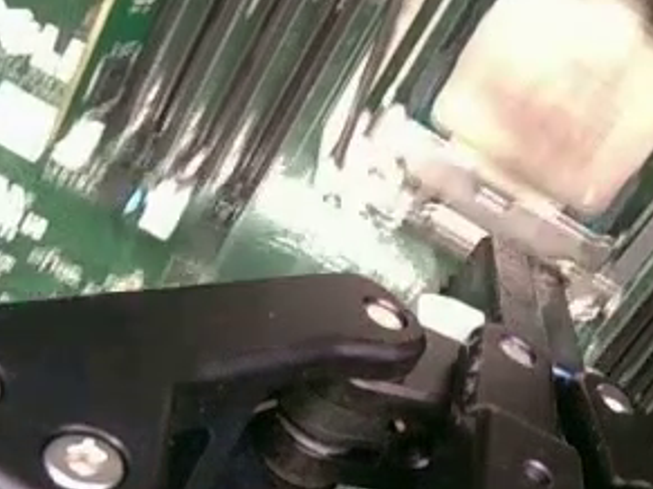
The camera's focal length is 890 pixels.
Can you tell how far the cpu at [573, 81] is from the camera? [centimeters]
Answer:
18.0 cm
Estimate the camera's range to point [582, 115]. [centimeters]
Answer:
18.2 cm
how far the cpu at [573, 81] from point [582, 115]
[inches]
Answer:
0.3 in
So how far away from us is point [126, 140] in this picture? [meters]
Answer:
0.195 m
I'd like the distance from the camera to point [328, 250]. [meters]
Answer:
0.209 m
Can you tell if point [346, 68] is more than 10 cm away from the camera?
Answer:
yes
